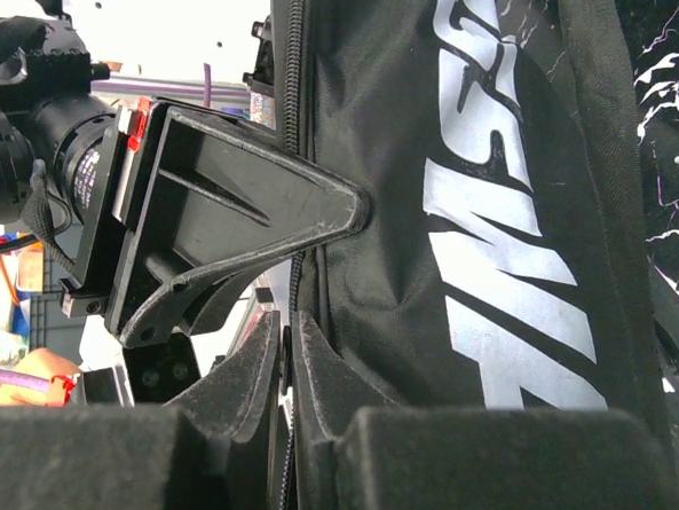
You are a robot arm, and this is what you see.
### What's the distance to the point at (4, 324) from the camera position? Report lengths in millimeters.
About 2141 mm.

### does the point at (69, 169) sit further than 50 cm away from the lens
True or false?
False.

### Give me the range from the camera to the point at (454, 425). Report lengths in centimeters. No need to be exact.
About 3 cm.

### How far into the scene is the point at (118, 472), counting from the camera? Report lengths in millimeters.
About 30 mm.

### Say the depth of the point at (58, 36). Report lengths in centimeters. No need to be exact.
About 26 cm.

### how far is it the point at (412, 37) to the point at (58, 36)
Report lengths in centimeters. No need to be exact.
About 20 cm.

